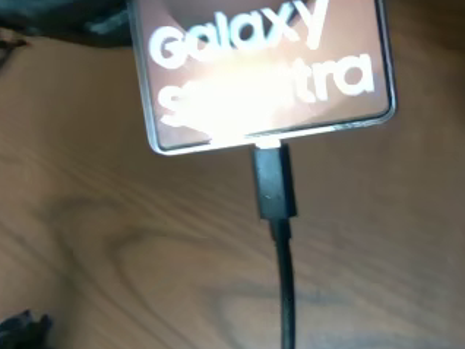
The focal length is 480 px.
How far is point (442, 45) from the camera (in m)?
0.348
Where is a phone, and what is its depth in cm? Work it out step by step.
Location: (262, 47)
Opposite edges: (135, 45), (384, 8)
Size in pixels = √((384 − 135)² + (45 − 8)²) = 252 px
True size ≈ 7.6 cm
Depth = focal length × true size ÷ size in pixels = 480 × 7.6 ÷ 252 = 14.5 cm
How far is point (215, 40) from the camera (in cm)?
14.2
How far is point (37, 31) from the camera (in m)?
0.146
